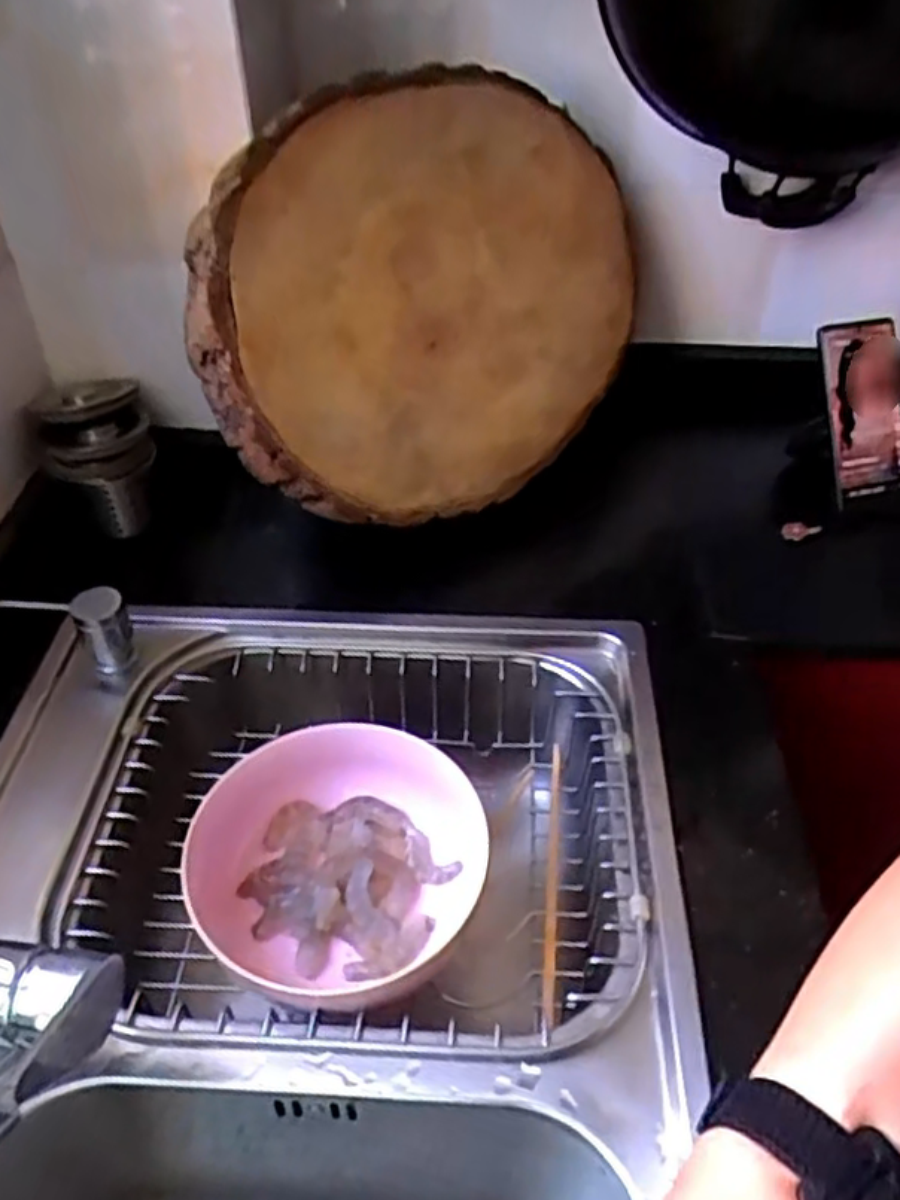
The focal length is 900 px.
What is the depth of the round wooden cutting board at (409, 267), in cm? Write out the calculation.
Edges: (417, 68), (414, 526)
Actual size ≈ 35.2 cm
Size in the image = √((417 - 414)² + (526 - 68)²) = 458 px
Depth = focal length · actual size / size in the image = 900 · 35.2 / 458 = 69.2 cm
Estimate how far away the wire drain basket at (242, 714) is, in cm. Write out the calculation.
Edges: (63, 916), (647, 916)
Actual size ≈ 39.5 cm
Size in the image = 647 - 63 = 584 px
Depth = focal length · actual size / size in the image = 900 · 39.5 / 584 = 60.9 cm
